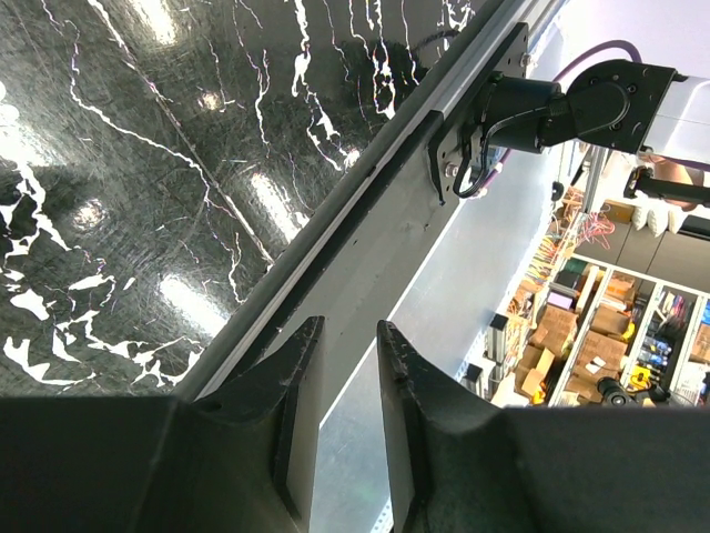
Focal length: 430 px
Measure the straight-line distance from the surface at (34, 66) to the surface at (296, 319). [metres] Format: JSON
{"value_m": 0.194}

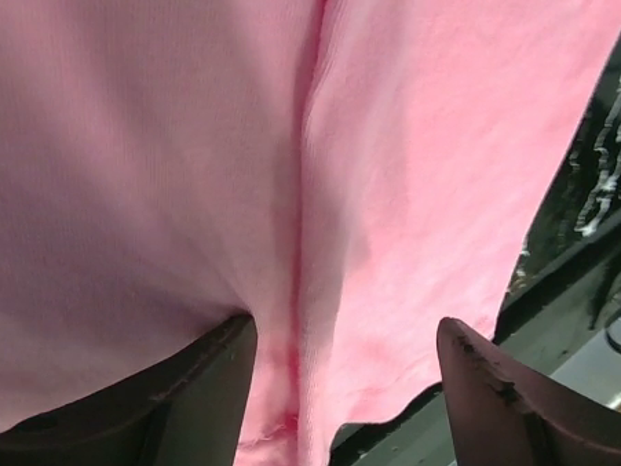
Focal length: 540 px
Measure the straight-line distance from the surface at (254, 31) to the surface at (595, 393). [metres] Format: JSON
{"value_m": 0.623}

